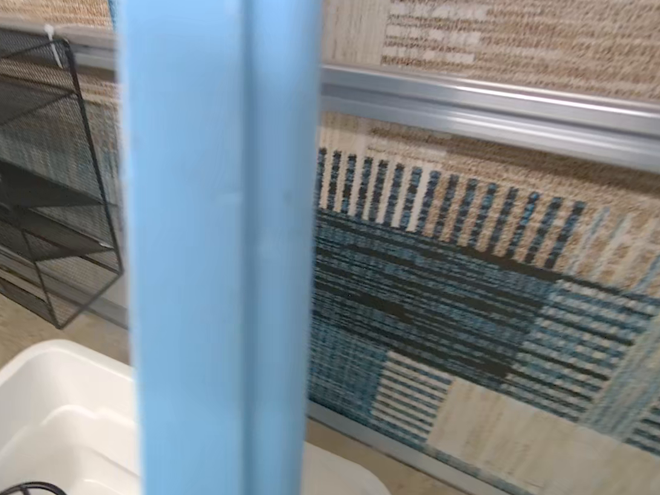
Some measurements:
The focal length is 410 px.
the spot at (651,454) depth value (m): 0.445
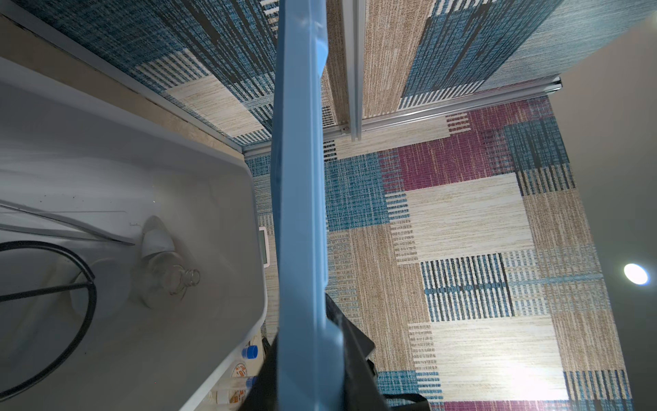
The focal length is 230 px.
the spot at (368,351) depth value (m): 0.251
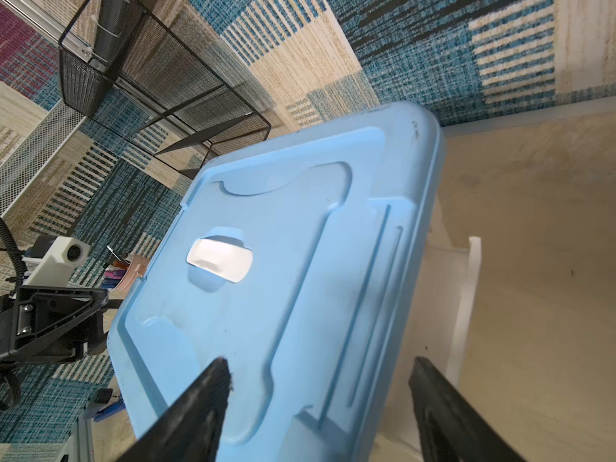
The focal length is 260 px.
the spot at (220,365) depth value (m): 0.092
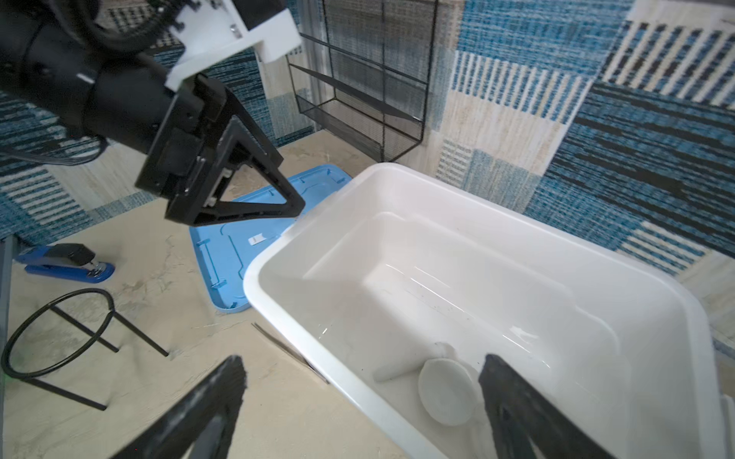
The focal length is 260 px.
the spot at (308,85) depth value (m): 0.775
